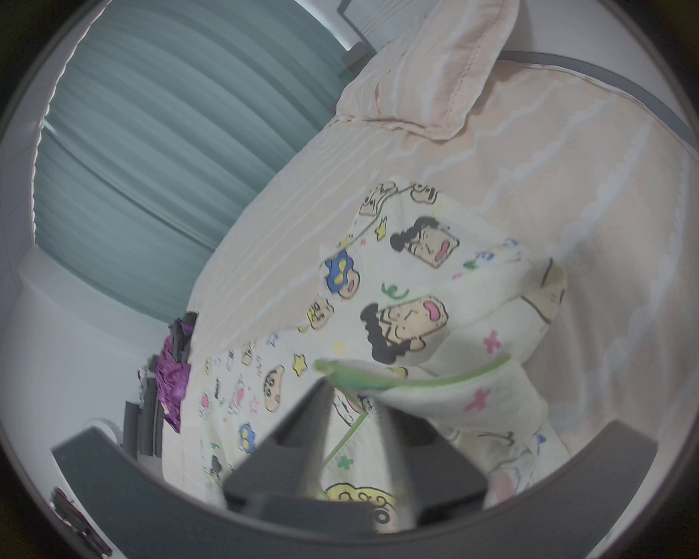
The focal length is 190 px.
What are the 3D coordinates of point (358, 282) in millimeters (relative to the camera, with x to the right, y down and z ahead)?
(8, 2, 158)

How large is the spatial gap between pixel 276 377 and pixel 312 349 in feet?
0.220

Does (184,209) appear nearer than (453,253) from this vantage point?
No

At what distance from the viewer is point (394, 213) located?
0.538 ft

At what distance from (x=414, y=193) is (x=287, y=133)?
128.2cm

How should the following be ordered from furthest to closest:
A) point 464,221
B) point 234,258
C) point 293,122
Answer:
point 293,122 > point 234,258 > point 464,221

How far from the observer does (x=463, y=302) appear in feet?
0.319

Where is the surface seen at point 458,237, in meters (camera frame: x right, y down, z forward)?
(0.076, -0.030, 0.118)

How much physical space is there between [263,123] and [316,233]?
1.211 meters

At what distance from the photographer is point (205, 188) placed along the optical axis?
1.060m

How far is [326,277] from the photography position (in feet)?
0.614

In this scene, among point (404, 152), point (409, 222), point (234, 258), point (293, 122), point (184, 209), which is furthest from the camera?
point (184, 209)

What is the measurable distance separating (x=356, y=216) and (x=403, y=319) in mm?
137

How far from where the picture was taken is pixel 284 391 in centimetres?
17.4

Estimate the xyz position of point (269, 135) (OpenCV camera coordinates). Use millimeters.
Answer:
(-508, -927, 972)

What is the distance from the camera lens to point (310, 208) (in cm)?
34.0

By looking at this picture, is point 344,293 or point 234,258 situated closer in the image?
point 344,293

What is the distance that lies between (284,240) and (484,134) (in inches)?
14.09

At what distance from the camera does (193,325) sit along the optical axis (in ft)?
2.058

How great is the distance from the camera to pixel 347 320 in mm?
151

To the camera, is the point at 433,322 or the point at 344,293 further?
the point at 344,293

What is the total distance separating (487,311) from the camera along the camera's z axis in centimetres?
8.5

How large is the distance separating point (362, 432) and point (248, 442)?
0.176 metres
